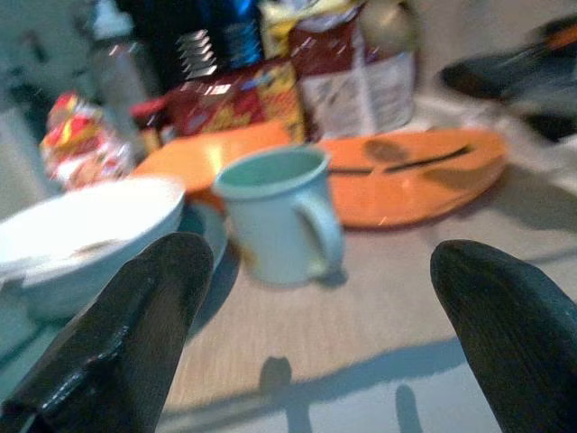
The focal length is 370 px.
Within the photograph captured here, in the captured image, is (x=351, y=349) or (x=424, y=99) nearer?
(x=351, y=349)

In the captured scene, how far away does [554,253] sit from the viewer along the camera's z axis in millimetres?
240

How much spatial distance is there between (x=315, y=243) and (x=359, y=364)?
0.257 ft

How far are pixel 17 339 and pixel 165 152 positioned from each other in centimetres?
27.1

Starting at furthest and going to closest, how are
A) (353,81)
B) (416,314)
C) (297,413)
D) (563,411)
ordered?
(353,81) > (416,314) > (297,413) > (563,411)

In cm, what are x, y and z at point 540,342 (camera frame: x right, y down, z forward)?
(4.2, 2.1, 6.2)

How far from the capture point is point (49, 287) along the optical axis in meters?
0.214

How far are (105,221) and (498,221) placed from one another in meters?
0.324

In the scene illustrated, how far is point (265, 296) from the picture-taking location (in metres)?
0.261

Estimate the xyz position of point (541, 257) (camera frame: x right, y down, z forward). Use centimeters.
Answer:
(16.2, 2.6, 23.9)

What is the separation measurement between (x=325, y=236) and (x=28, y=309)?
0.189m

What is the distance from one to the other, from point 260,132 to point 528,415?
0.437m

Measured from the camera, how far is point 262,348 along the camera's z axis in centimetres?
22.3

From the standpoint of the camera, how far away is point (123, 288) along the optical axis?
0.069m

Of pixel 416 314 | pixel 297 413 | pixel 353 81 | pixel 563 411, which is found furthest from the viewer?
pixel 353 81

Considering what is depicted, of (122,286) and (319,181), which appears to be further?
(319,181)

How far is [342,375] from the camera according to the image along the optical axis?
0.202m

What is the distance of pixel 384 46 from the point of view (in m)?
0.484

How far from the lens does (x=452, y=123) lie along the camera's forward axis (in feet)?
1.471

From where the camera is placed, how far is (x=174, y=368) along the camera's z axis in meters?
0.083

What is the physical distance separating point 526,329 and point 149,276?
7.0 cm

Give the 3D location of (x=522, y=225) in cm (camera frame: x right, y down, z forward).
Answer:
(17.0, 0.5, 27.1)

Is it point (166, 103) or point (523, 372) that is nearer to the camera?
point (523, 372)
